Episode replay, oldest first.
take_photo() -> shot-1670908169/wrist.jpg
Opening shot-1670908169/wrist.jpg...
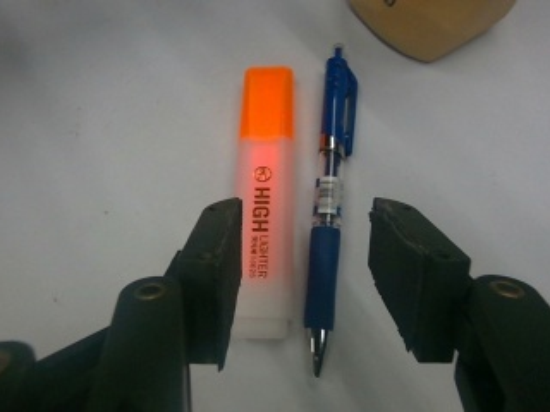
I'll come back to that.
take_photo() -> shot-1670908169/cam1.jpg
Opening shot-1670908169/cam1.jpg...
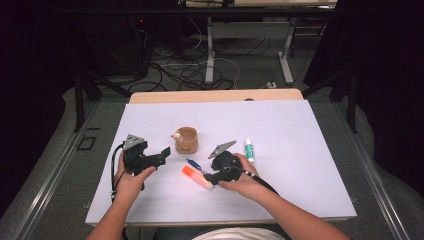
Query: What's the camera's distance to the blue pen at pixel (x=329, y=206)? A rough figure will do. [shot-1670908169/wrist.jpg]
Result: Around 15 cm.
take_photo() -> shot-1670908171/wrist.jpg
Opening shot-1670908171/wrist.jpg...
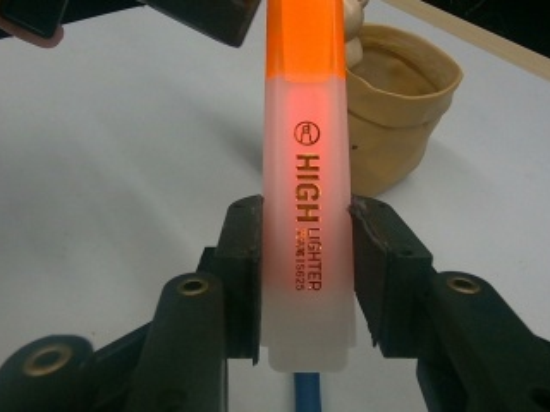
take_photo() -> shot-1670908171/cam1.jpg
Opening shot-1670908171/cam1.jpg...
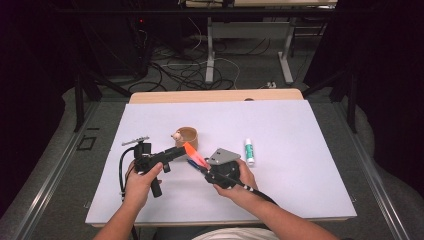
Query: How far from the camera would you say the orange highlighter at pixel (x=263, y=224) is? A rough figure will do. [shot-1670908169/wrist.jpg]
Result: Around 15 cm.
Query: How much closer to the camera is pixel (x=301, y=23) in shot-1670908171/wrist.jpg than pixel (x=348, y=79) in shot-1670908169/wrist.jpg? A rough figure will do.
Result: 9 cm.
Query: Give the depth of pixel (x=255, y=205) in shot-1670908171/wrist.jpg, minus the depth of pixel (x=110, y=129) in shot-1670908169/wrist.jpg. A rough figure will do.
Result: -10 cm.
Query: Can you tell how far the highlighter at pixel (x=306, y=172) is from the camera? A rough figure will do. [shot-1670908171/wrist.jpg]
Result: Around 8 cm.
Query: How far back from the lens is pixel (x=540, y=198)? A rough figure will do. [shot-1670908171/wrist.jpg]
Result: Around 25 cm.
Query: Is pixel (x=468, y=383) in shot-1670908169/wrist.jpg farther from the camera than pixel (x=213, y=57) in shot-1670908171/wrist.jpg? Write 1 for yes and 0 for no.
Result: 0
